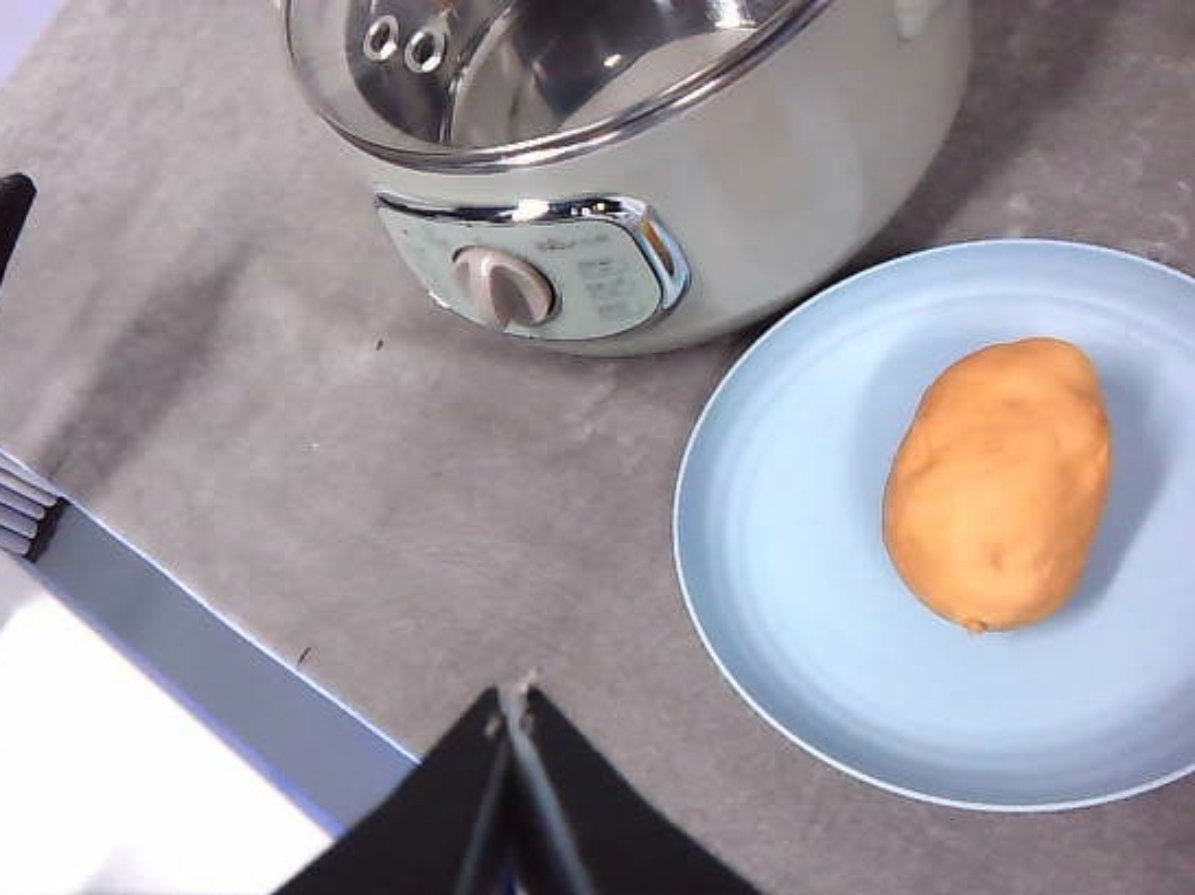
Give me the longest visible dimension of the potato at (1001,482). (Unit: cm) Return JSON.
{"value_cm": 9.2}
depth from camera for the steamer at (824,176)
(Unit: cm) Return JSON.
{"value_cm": 33.4}
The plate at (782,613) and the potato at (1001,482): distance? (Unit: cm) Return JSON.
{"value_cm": 9.3}
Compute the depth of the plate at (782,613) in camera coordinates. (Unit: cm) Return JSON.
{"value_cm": 35.6}
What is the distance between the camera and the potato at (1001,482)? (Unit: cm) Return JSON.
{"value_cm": 28.9}
